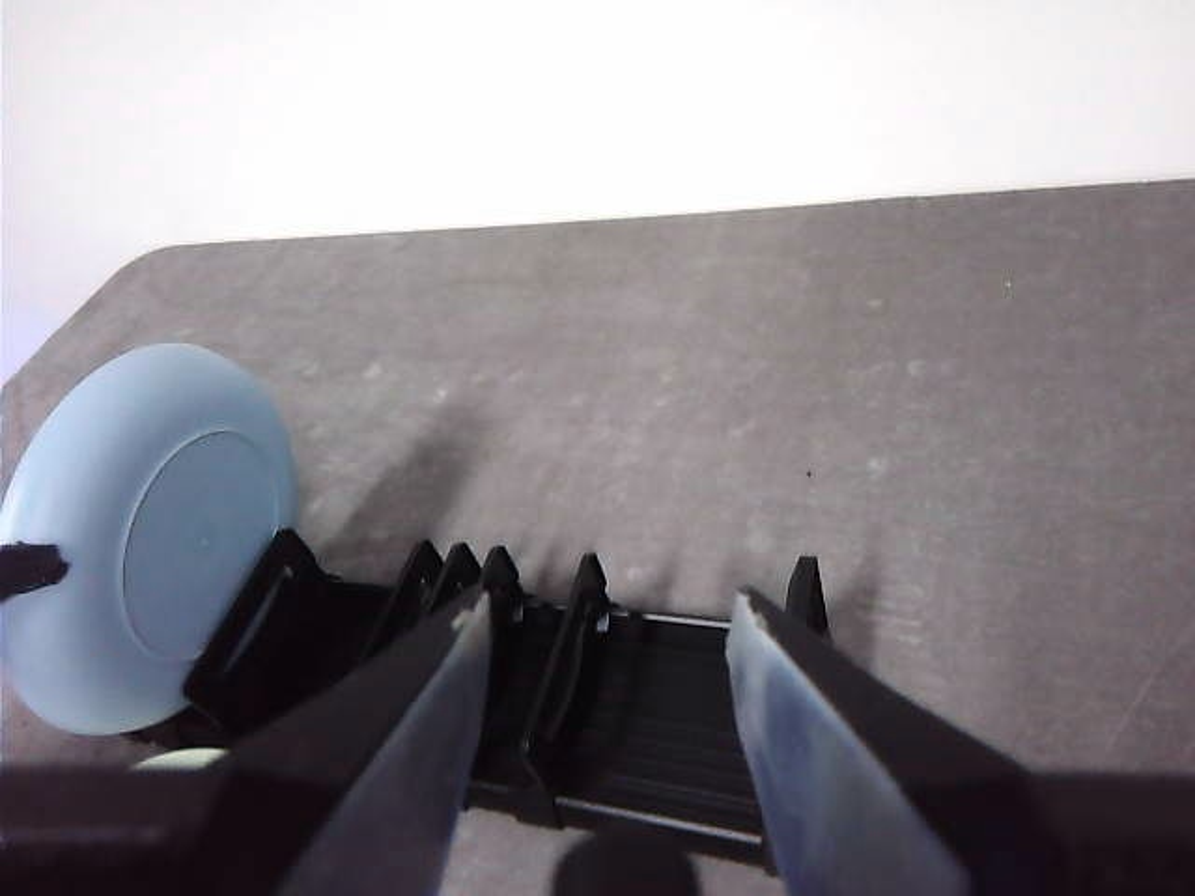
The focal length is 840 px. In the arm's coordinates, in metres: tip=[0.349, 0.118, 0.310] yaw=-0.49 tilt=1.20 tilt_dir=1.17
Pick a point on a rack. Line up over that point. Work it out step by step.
Rack: pixel (646, 738)
Going straight down, the gripper lands: below the image
Gap right in the image ≈ -0.042 m
Gap up in the image ≈ 0.130 m
Image right, in the arm's axes = (cos(yaw), sin(yaw)) = (cos(-0.49), sin(-0.49)) = (0.882, -0.471)
Image up, in the arm's axes = (-sin(yaw), cos(yaw)) = (0.471, 0.882)
Move = gap right × image right + gap up × image up = -0.042 × (0.882, -0.471) + 0.130 × (0.471, 0.882) = (0.024, 0.134) m
New position = tip + move = (0.349, 0.118) + (0.024, 0.134) = (0.373, 0.252) m
Length of the move = √(0.024² + 0.134²) = 0.136 m
Lined up before moving (within 0.02 m)? 0.136 ≥ 0.02, so no
